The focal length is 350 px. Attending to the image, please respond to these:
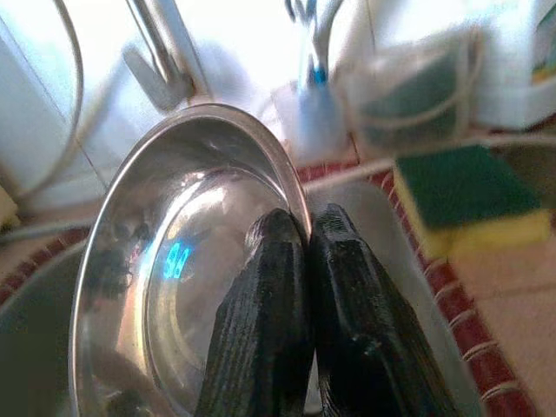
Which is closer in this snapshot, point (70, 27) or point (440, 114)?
point (440, 114)

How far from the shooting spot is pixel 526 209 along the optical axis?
7.67 inches

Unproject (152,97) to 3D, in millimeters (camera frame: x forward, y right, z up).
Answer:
(333, -119, 100)

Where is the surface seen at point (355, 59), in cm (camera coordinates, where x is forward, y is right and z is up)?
(36.7, 8.1, 15.1)

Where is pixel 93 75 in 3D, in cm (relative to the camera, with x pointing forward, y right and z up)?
(39.4, -20.8, 14.4)

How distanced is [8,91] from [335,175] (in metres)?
0.39

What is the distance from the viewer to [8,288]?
35.4 centimetres

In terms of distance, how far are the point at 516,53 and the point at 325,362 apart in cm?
31.2

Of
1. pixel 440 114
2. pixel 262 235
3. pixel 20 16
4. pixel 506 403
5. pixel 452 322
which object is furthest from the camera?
pixel 20 16

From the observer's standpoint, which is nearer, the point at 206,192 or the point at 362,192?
the point at 206,192

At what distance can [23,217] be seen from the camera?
47.8cm

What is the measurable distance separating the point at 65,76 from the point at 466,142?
0.42 metres

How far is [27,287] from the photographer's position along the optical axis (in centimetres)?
36.7

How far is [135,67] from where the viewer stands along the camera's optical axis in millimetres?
320

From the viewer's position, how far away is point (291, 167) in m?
0.10

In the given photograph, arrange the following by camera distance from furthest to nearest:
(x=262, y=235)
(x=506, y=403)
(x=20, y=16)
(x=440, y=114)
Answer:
(x=20, y=16), (x=440, y=114), (x=506, y=403), (x=262, y=235)

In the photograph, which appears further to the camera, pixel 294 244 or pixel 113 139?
pixel 113 139

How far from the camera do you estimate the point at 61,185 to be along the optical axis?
471 mm

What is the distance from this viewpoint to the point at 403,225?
0.25m

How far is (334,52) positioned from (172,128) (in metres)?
0.27

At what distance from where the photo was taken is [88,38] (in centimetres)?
37.3

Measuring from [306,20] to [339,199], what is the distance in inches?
6.22
